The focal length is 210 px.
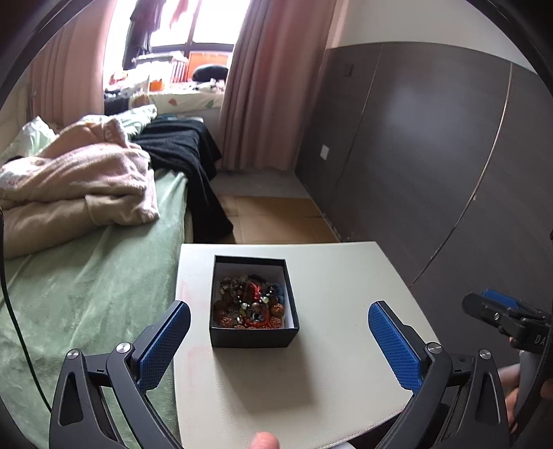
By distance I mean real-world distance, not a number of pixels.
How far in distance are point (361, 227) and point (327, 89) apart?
1.013 meters

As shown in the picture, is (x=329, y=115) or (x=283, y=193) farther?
(x=283, y=193)

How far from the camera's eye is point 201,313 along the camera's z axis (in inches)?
10.67

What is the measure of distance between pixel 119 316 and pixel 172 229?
0.726ft

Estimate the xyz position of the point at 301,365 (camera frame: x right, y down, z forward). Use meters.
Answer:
(0.030, 0.163, 0.242)

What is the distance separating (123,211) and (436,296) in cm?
94.4

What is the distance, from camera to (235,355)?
0.779 feet

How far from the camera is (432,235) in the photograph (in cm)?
61.8

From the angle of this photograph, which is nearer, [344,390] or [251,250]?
[344,390]

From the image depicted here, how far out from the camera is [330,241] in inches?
46.24

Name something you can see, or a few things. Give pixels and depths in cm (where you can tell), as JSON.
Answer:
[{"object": "pink blanket", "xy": [76, 180]}, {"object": "white table", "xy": [331, 276], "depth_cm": 37.7}, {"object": "black throw", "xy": [186, 155], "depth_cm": 63.1}, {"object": "small black box", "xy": [254, 335], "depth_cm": 22.1}, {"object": "dark panelled wall", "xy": [431, 155], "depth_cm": 58.6}, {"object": "red cord", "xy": [257, 292]}]

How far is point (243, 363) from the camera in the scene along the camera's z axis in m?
0.231

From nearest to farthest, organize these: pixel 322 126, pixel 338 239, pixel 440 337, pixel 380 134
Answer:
pixel 440 337 → pixel 380 134 → pixel 338 239 → pixel 322 126

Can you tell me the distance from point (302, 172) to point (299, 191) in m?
0.195

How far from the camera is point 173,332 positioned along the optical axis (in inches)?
3.24

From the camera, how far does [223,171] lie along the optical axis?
1.605m

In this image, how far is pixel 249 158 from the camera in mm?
1572

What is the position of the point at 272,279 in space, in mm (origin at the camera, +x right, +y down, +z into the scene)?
(-9, 60, 321)
